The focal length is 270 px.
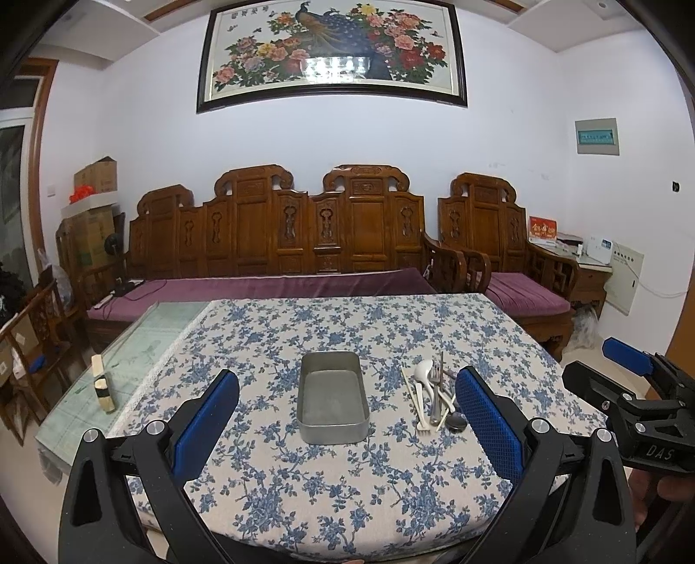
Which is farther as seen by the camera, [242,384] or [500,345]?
[500,345]

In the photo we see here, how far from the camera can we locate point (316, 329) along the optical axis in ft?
2.516

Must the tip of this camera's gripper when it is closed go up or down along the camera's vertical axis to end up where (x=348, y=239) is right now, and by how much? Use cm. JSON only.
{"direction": "up", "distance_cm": 36.5}

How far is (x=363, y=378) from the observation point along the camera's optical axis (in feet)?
1.879

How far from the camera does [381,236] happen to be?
1.568 meters

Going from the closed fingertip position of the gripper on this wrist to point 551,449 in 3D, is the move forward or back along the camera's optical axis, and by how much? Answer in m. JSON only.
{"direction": "back", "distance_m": 0.078}

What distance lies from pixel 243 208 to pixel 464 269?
1.308 m

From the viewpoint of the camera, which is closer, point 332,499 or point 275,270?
point 332,499

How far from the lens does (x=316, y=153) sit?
57.51 inches

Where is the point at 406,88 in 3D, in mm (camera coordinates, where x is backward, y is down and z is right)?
(-1292, -1317, 379)

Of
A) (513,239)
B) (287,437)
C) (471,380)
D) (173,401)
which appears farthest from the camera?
(513,239)

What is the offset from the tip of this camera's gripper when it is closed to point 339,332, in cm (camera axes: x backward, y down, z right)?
(-61.9, 7.2, -2.0)

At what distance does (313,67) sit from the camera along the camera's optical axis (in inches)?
48.10

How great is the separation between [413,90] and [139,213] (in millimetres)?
2088

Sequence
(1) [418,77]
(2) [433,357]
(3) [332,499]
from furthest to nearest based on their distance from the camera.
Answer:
1. (1) [418,77]
2. (2) [433,357]
3. (3) [332,499]

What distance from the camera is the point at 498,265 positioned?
62.79 inches

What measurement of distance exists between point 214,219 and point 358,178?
94.0 cm

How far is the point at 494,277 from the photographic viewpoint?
1454 millimetres

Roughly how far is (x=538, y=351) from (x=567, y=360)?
1.073 m

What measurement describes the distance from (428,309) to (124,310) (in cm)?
149.4

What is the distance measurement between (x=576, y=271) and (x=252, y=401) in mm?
1617

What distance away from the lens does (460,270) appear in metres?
1.039

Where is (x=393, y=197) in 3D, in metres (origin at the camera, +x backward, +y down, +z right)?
(-1.536, -0.595, 0.284)

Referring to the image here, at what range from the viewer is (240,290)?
134.2 cm

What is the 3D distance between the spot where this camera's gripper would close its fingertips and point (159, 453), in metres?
0.095

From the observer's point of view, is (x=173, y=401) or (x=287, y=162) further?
(x=287, y=162)

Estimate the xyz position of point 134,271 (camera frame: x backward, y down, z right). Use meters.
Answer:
(-1.525, -0.178, -1.581)
